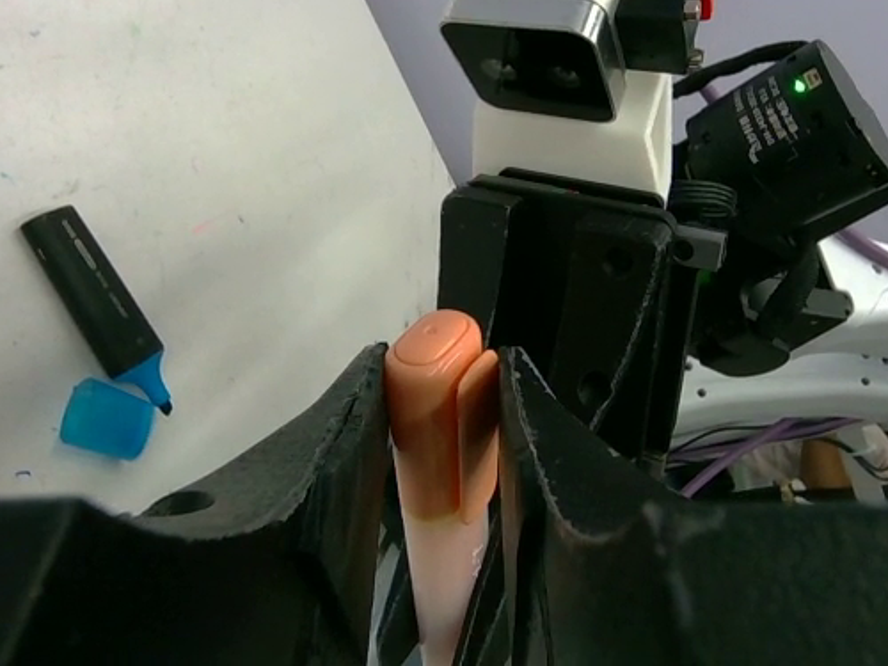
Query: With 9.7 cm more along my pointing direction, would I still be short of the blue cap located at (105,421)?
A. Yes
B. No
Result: B. No
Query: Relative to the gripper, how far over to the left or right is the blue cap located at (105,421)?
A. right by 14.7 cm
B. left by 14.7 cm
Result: B. left by 14.7 cm
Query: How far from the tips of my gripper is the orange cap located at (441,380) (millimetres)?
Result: 20 mm.
